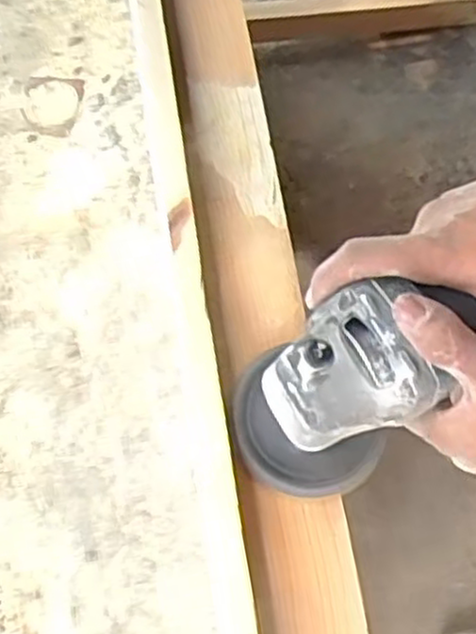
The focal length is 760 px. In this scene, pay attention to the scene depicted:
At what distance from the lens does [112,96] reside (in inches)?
50.24

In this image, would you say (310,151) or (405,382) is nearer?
(405,382)

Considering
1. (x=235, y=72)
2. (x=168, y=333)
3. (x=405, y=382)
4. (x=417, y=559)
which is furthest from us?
(x=168, y=333)

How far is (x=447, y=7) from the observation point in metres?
1.259

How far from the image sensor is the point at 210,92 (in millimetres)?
550

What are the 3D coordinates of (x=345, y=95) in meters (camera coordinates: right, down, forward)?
(0.179, -0.369, 1.245)

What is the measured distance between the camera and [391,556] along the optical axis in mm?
996

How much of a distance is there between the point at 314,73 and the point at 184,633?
2.884ft

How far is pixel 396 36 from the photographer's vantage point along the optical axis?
127.6 centimetres

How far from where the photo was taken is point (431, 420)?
38.5cm

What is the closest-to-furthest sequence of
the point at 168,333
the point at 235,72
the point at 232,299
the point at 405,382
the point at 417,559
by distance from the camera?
1. the point at 405,382
2. the point at 232,299
3. the point at 235,72
4. the point at 417,559
5. the point at 168,333

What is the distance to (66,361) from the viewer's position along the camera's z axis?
44.01 inches

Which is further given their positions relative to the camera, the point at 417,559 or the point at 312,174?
the point at 312,174

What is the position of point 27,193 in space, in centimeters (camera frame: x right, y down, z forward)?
(-33.5, -19.8, 122.2)

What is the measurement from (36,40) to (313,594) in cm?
119.7

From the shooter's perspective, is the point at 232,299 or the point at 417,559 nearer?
the point at 232,299

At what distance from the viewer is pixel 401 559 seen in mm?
994

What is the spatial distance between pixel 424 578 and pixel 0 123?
3.232ft

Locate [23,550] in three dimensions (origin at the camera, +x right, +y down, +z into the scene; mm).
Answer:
(-292, 319, 1051)

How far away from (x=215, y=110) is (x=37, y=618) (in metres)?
0.769

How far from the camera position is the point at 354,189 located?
46.56 inches

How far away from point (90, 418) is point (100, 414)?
15 millimetres

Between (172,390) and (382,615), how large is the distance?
1.349 feet
